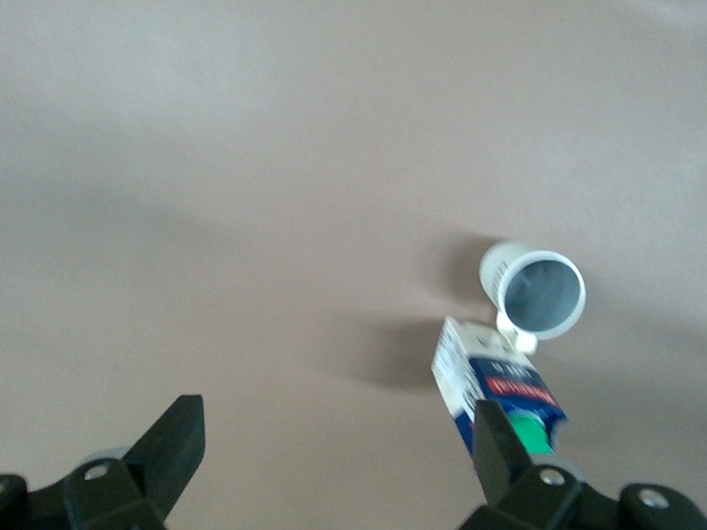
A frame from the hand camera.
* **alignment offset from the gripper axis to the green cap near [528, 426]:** 137 mm to the right; 93 mm down.
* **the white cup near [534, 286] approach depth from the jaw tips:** 357 mm.
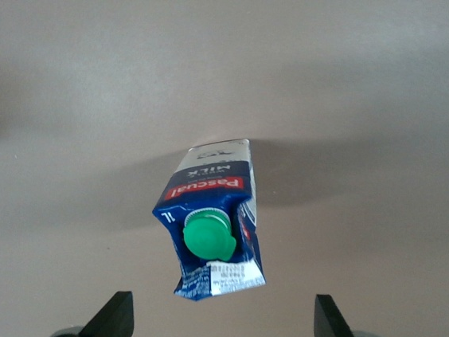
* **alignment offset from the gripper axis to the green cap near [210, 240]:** 11 mm to the left; 29 mm up.
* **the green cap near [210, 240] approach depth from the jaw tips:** 38 mm.
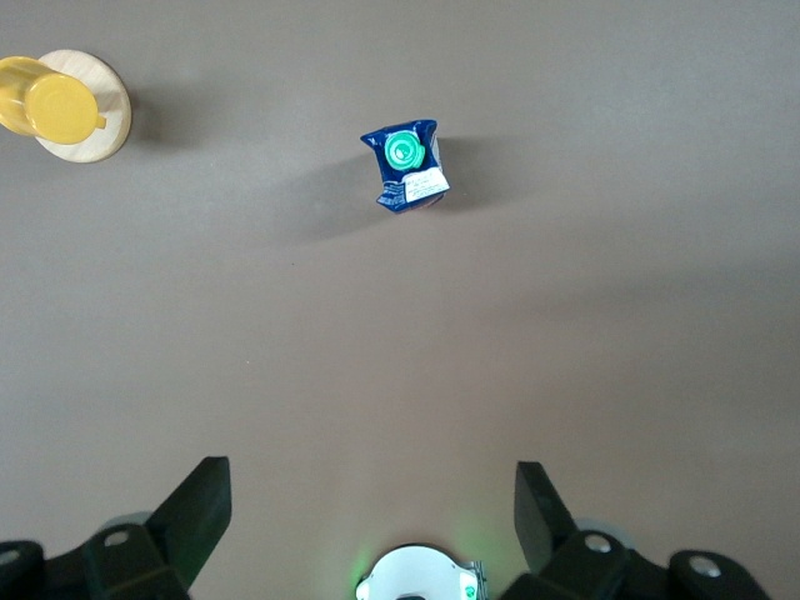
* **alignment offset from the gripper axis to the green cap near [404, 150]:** 10 mm to the right; 174 mm up.
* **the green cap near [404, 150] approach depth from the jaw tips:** 273 mm.
